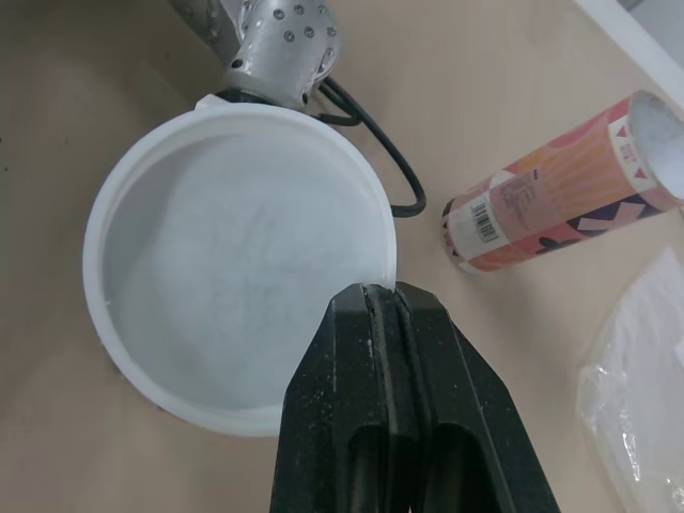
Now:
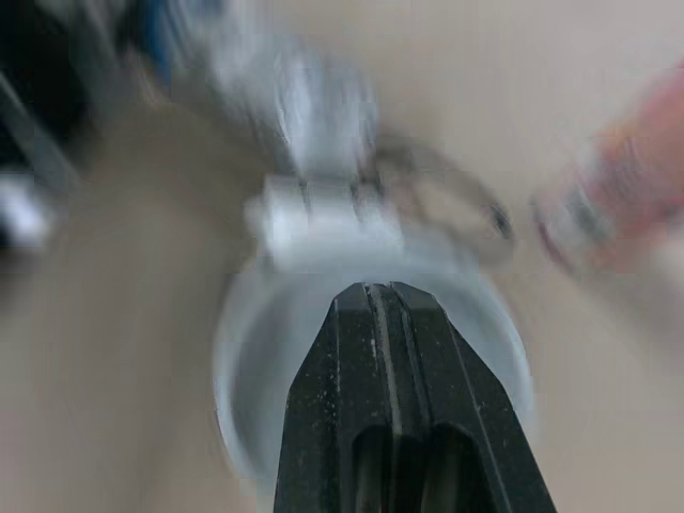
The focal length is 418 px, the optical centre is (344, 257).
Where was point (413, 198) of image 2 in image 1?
hidden
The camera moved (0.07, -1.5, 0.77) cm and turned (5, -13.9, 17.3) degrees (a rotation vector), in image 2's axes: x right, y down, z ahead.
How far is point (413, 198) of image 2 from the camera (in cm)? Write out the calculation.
Match in image 1: hidden, so can't triangulate
Estimated depth ≈ 28.6 cm
